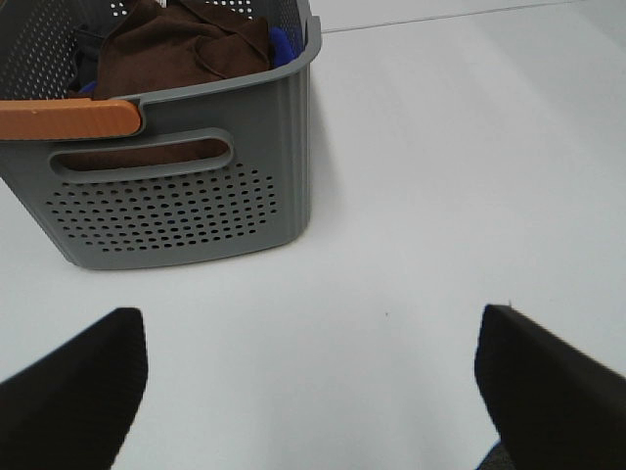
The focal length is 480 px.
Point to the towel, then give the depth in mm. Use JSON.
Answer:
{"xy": [187, 48], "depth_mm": 498}

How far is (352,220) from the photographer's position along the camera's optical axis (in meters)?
0.468

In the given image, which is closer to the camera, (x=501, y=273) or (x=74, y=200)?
(x=74, y=200)

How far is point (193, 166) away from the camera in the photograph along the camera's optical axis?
340 mm

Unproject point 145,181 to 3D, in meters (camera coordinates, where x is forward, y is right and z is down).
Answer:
(0.344, -0.118, -0.023)

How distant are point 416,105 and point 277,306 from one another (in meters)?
0.315

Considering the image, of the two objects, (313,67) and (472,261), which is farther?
(313,67)

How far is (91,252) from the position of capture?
40.7 centimetres

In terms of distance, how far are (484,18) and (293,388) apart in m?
0.609

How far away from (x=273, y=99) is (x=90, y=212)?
0.168 m

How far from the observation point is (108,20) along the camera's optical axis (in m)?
0.589

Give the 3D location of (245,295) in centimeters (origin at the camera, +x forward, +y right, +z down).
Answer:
(41.7, -5.7, 7.0)

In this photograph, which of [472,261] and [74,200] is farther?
[472,261]

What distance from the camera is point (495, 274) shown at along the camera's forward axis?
16.66 inches

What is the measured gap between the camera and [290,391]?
36.1cm

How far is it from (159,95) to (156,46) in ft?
0.853

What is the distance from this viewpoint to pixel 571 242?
44.4 centimetres

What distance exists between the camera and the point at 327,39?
0.688 metres
